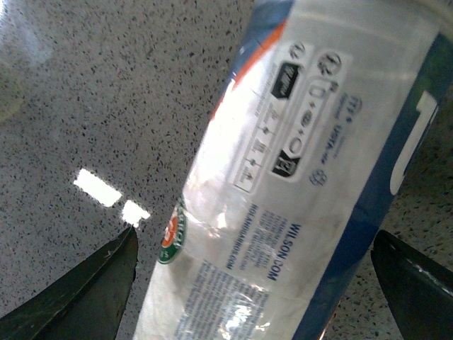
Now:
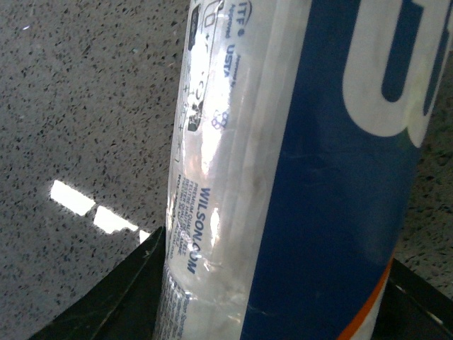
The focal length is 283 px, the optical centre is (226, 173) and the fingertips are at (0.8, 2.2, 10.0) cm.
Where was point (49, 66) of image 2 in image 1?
[115, 65]
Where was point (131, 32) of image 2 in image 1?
[189, 39]
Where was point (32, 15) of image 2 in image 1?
[104, 21]
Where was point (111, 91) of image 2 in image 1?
[169, 88]
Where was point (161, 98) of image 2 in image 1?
[213, 96]
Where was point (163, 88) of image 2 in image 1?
[215, 88]
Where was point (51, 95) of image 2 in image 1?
[115, 90]
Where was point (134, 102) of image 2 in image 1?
[189, 99]
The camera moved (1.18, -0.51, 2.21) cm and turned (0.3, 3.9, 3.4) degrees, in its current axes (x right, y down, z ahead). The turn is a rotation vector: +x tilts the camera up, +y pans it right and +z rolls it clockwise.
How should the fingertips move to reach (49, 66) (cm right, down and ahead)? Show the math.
In image 1: (115, 65)
Lens distortion: small
Corrected for the turn = (115, 65) rotated by (-0.3, -3.9, -3.4) degrees = (86, 71)
Disparity in x = 86 - 49 = 37 px
Pixels from centre = 86 - 226 = -140 px
Depth = (focal length * move right - pixels from centre * move ahead) / disparity = (283 * 1.18 - (-140) * 2.21) / 37 = (333.94 - (-309.4)) / 37 = 643.34 / 37 = 17.4 cm
Right of the camera ~ -11.1 cm
Down from the camera ~ -6.7 cm
Offset = (right, down, depth) - fingertips = (-11.1, -6.7, 17.4) - (0.8, 2.2, 10.0) = (-11.9, -8.9, 7.4) cm
Would closing now pinch that exact spot? no
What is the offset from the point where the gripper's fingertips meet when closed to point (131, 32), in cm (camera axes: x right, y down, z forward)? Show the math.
In image 1: (189, 39)
Lens distortion: small
Corrected for the turn = (189, 39) rotated by (-0.3, -3.9, -3.4) degrees = (161, 42)
Disparity in x = 161 - 131 = 30 px
Pixels from centre = 161 - 226 = -65 px
Depth = (focal length * move right - pixels from centre * move ahead) / disparity = (283 * 1.18 - (-65) * 2.21) / 30 = (333.94 - (-143.65)) / 30 = 477.59 / 30 = 15.9 cm
Right of the camera = (x - centre x) * depth / focal length = (131 - 226) * 15.9 / 283 = -5.3 cm
Down from the camera = (y - centre y) * depth / focal length = (32 - 173) * 15.9 / 283 = -7.9 cm
Offset = (right, down, depth) - fingertips = (-5.3, -7.9, 15.9) - (0.8, 2.2, 10.0) = (-6.1, -10.1, 5.9) cm
Would closing now pinch that exact spot? no
